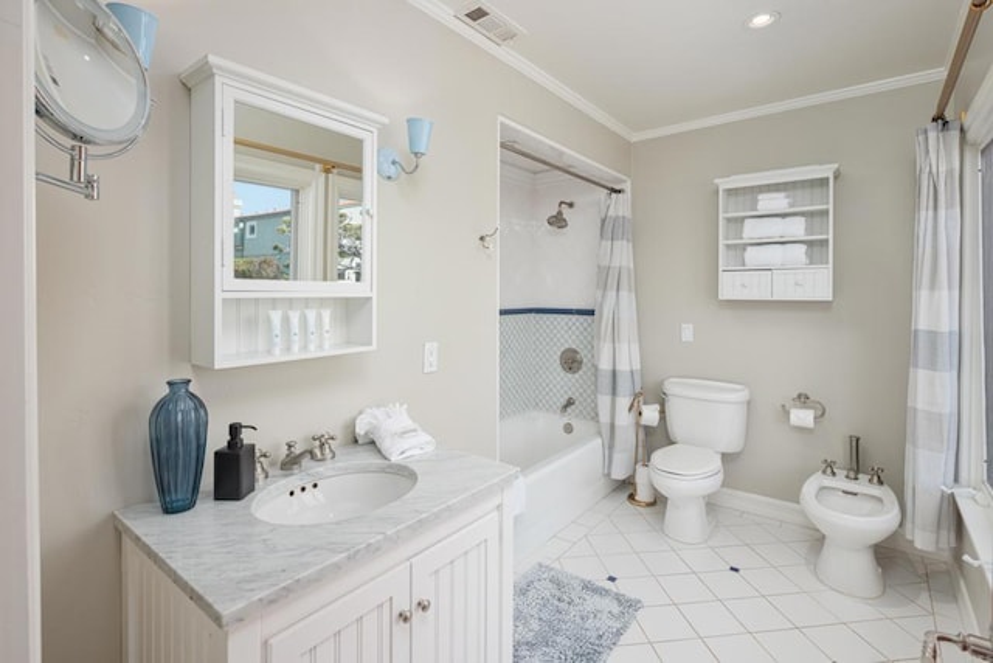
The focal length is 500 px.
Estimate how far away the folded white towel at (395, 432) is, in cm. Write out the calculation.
Opposite edges: (354, 436), (432, 436)
True span ≈ 26.6 cm
Span in the image = 432 − 354 = 78 px
Depth = focal length × true span / span in the image = 500 × 26.6 / 78 = 170.5 cm
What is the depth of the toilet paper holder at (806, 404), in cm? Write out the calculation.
Opposite edges: (781, 404), (826, 413)
True span ≈ 27.0 cm
Span in the image = √((826 − 781)² + (413 − 404)²) = 46 px
Depth = focal length × true span / span in the image = 500 × 27.0 / 46 = 293.5 cm
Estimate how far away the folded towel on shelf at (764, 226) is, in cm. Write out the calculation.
Opposite edges: (742, 230), (781, 229)
True span ≈ 22.9 cm
Span in the image = √((781 − 742)² + (230 − 229)²) = 39 px
Depth = focal length × true span / span in the image = 500 × 22.9 / 39 = 293.6 cm
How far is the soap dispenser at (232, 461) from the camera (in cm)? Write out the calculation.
Opposite edges: (235, 422), (235, 500)
True span ≈ 19.7 cm
Span in the image = 500 − 422 = 78 px
Depth = focal length × true span / span in the image = 500 × 19.7 / 78 = 126.3 cm
